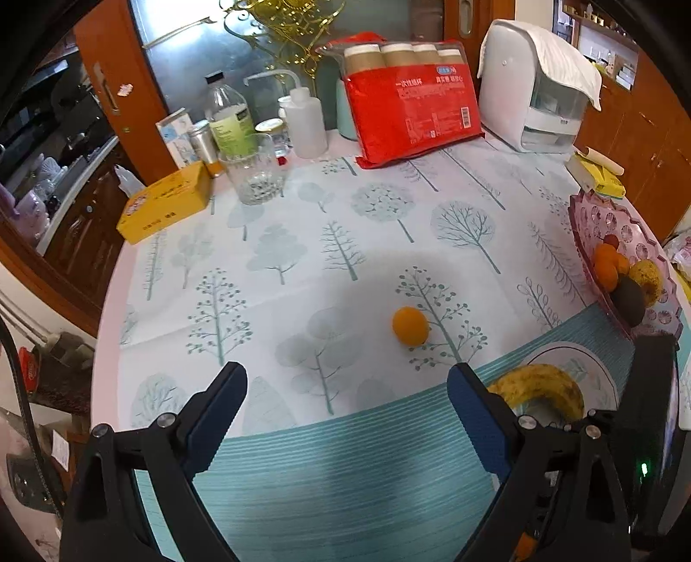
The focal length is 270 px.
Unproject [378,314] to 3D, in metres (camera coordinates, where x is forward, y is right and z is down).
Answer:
(0.263, 0.035, 0.021)

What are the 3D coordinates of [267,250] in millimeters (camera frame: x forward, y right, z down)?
(319, -96, -53)

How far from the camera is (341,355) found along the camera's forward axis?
0.804ft

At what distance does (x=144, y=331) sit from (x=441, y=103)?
1.856 feet

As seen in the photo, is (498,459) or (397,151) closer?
(498,459)

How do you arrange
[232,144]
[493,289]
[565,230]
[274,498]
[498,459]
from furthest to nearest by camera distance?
[232,144] > [565,230] > [493,289] > [274,498] > [498,459]

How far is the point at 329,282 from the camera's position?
0.29 metres

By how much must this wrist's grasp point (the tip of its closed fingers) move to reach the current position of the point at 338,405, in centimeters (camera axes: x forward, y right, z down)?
(9.0, -0.4, 6.5)

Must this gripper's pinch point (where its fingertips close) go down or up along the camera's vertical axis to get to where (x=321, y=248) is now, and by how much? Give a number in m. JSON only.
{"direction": "up", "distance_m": 0.088}

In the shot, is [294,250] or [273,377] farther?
[294,250]

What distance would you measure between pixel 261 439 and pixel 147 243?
37.9cm

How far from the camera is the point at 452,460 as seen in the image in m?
0.18

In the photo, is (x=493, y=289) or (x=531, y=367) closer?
(x=531, y=367)

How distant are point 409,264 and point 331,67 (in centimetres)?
41.9

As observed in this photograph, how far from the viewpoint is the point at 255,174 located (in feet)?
1.12

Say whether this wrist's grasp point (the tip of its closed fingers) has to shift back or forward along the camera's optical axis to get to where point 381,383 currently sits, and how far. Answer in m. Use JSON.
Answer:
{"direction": "forward", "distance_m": 0.097}

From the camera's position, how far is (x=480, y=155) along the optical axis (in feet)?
1.33

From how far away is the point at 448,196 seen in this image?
0.34 meters

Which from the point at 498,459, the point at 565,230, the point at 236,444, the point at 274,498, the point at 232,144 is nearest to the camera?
the point at 498,459

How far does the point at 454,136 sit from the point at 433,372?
1.319 feet

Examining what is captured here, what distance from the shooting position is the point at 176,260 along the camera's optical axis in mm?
331

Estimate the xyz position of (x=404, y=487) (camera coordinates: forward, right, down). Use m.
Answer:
(0.177, 0.051, 0.165)

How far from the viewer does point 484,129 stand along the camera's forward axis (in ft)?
1.52

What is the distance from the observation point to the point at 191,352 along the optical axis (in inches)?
10.12

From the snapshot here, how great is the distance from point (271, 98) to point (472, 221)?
0.39m

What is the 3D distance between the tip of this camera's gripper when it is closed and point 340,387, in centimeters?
11.1

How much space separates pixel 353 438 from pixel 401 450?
1.68 inches
